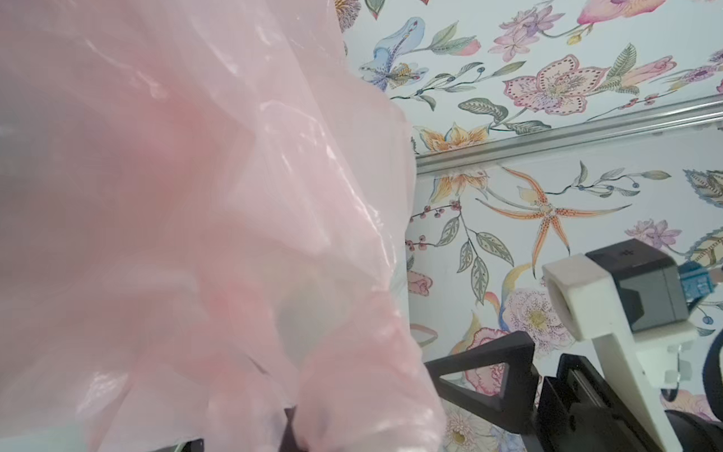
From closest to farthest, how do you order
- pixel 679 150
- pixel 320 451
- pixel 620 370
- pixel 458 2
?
pixel 320 451, pixel 620 370, pixel 458 2, pixel 679 150

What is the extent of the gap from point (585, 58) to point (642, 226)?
311 mm

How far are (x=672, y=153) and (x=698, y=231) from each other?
13.8cm

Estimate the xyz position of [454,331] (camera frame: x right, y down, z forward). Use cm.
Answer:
(18.6, 20.3, 82.5)

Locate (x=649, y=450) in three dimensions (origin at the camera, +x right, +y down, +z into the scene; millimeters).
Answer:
(132, 98, 200)

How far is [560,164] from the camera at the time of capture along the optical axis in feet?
2.71

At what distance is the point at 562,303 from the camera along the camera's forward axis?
0.20 meters

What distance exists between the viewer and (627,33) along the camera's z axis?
59.4cm

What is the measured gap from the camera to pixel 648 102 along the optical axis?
74.7 centimetres

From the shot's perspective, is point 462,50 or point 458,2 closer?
point 458,2

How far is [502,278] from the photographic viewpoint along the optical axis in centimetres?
81.6

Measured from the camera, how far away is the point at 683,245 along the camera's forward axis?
28.69 inches

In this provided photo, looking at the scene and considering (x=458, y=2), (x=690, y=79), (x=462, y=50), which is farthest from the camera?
(x=690, y=79)

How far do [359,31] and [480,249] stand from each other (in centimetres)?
49.6

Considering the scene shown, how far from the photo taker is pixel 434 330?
83.8 centimetres

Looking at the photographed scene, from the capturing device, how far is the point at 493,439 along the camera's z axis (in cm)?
75.5

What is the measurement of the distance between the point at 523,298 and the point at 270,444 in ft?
2.50

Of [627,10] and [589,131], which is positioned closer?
[627,10]

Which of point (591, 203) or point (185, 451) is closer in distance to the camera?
point (185, 451)

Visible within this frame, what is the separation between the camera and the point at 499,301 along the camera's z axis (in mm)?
808

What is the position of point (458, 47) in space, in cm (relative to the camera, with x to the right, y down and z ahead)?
(14.6, -25.9, 60.5)

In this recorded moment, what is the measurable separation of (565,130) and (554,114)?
0.06 meters

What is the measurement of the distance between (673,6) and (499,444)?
0.70 metres
